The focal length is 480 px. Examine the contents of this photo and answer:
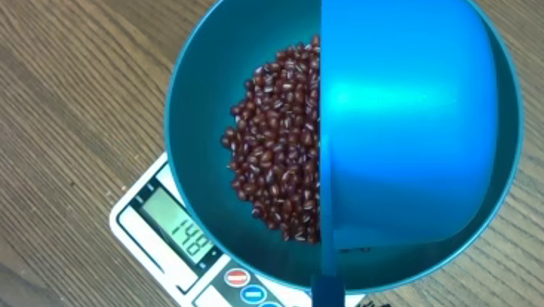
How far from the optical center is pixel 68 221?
345 millimetres

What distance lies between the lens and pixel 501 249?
0.954 ft

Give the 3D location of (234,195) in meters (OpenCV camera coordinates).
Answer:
(-0.019, 0.023, 0.271)

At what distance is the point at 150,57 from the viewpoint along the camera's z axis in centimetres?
36.2

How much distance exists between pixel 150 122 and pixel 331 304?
0.948 feet

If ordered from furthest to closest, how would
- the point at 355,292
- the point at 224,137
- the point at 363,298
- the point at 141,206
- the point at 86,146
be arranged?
the point at 86,146 > the point at 141,206 > the point at 363,298 > the point at 224,137 > the point at 355,292

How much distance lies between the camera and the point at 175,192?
0.317m

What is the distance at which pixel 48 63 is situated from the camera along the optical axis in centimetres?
37.4

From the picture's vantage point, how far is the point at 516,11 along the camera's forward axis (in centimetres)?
32.3

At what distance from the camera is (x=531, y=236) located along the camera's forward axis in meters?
0.289

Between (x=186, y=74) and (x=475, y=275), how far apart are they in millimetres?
211

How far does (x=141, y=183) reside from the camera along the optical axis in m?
0.324

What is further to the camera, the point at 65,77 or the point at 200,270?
the point at 65,77

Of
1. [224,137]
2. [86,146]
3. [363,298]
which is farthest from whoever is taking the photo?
[86,146]

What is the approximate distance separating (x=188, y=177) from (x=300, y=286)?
0.075 meters

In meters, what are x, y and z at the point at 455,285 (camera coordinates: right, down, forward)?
(0.117, 0.084, 0.291)

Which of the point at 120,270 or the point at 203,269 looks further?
the point at 120,270

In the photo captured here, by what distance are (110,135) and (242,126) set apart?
11.7cm

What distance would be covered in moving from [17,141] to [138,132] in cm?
8.7

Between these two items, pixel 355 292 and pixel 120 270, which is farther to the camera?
pixel 120 270

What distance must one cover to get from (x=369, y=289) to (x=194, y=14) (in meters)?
0.246

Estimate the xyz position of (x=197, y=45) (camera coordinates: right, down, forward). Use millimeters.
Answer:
(-35, -53, 247)

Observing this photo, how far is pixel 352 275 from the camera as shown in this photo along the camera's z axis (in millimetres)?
225
